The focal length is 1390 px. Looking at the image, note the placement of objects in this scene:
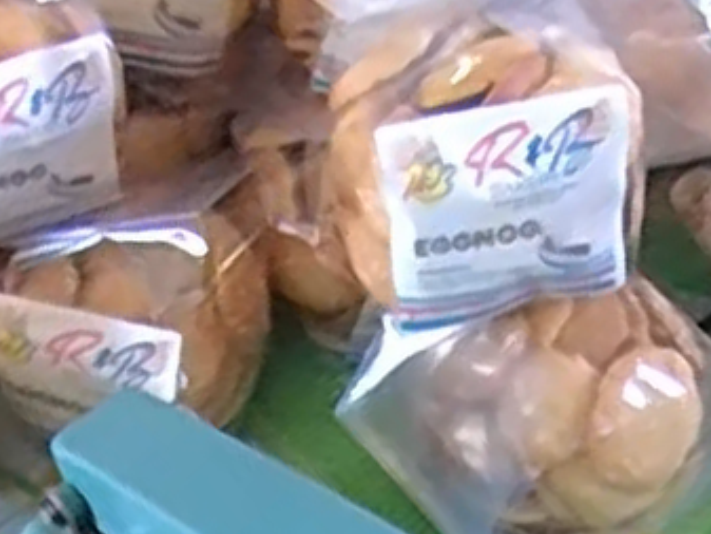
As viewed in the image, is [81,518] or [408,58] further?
[408,58]

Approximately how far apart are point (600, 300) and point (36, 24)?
200 mm

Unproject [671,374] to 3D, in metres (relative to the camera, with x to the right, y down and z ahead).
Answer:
(0.096, 0.033, 0.426)

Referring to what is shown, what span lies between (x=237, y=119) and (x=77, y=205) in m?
0.079

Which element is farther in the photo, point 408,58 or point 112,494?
point 408,58

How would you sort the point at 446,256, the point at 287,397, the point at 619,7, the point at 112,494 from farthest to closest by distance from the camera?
the point at 287,397
the point at 619,7
the point at 446,256
the point at 112,494

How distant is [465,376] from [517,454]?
0.031m

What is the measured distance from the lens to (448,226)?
1.300 feet

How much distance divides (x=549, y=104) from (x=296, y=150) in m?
0.136

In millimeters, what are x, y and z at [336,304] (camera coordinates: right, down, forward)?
(-7, 14, 501)

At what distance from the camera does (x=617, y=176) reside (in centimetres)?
39.9

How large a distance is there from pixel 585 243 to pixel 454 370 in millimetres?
58

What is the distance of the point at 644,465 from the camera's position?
424 millimetres

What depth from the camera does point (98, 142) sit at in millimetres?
448

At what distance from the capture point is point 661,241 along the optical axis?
551 millimetres

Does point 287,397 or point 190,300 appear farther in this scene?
point 287,397

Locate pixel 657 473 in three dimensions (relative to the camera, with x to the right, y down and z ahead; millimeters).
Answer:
(92, 63, 428)

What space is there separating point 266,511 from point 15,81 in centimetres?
16.6

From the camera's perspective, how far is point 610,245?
414mm

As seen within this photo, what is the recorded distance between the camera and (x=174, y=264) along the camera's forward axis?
0.451 m

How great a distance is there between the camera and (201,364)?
0.450 meters

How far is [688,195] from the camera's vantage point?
492 mm

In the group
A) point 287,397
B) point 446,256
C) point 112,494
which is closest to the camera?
point 112,494
